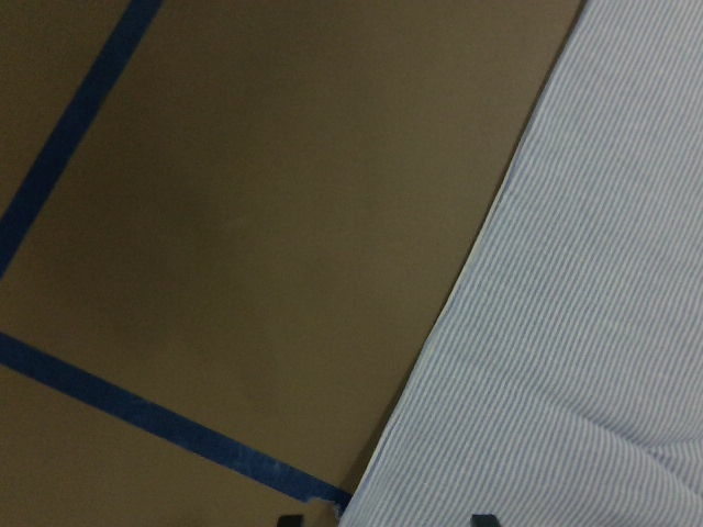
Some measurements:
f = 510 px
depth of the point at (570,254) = 8.1 inches
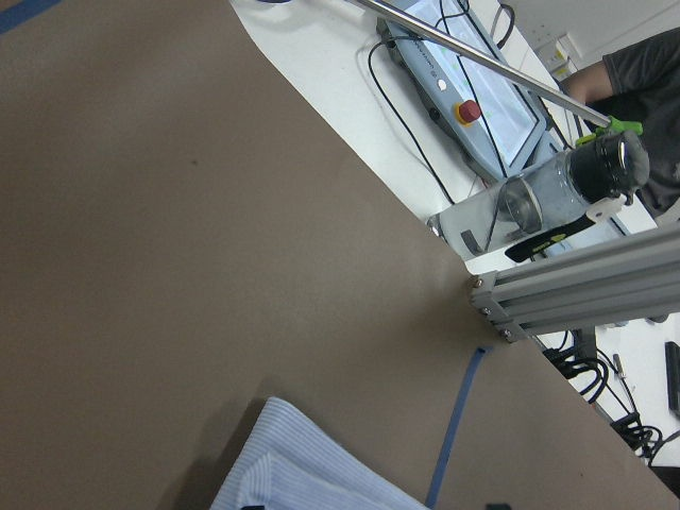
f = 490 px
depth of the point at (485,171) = 27.3 inches
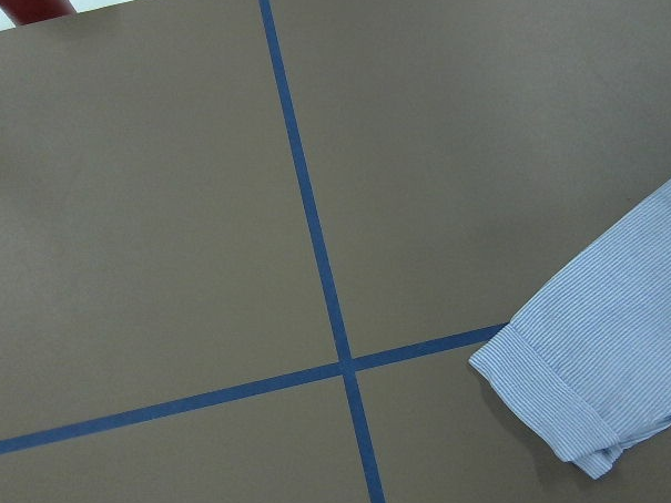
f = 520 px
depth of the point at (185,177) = 17.8 inches
